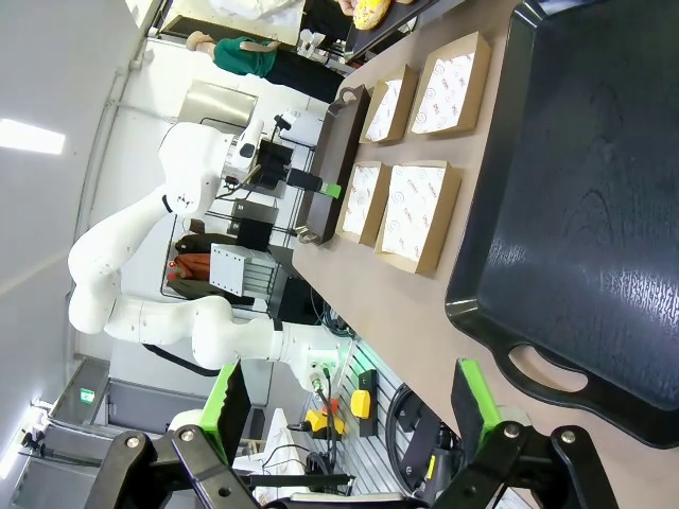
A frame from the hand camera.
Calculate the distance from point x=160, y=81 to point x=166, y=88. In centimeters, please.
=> 12 cm
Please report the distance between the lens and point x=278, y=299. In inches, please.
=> 73 in
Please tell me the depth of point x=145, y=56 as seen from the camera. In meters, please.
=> 3.53 m
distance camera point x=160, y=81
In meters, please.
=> 3.65 m
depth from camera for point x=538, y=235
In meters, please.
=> 0.32 m
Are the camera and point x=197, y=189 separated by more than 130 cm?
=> no
